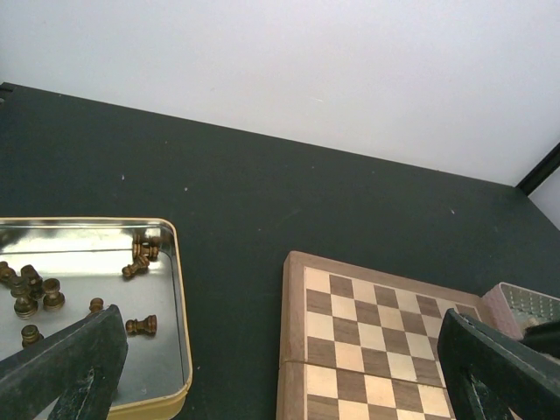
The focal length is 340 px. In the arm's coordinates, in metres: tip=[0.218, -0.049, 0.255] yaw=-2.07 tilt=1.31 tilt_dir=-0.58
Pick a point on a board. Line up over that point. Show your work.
Board: at (360, 327)
Spot straight below the gripper: below the image
Offset right in the image ~ 0.161 m
Offset up in the image ~ 0.155 m
Image right, in the arm's axes = (cos(yaw), sin(yaw)) = (cos(-2.07), sin(-2.07)) = (-0.479, -0.878)
Image up, in the arm's axes = (-sin(yaw), cos(yaw)) = (0.878, -0.479)
Move = offset right * image right + offset up * image up = 0.161 * (-0.479, -0.878) + 0.155 * (0.878, -0.479) = (0.059, -0.216) m
Goal = tip + move = (0.218, -0.049) + (0.059, -0.216) = (0.277, -0.265) m
Distance to move = sqrt(0.059**2 + (-0.216)**2) = 0.224 m
Lined up before the move (within 0.02 m)? 0.224 >= 0.02, so no
